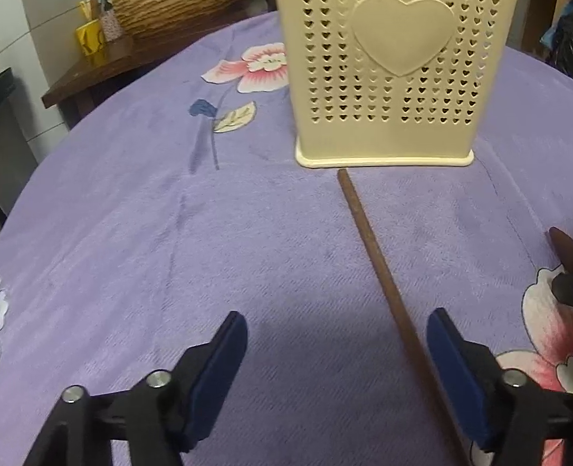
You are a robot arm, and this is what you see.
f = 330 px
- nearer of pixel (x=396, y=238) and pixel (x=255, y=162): pixel (x=396, y=238)
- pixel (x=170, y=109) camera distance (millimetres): 315
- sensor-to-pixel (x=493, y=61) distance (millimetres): 143
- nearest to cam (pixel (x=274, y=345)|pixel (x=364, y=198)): pixel (x=274, y=345)
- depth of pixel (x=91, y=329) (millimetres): 162
